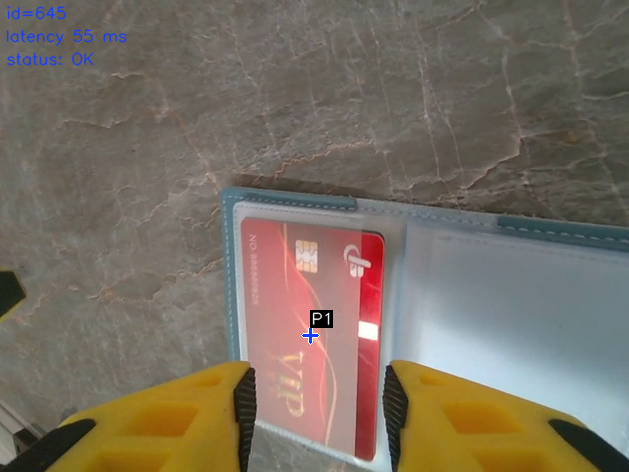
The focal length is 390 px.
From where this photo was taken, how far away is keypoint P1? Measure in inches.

5.4

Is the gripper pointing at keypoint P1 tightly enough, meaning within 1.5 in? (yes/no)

yes

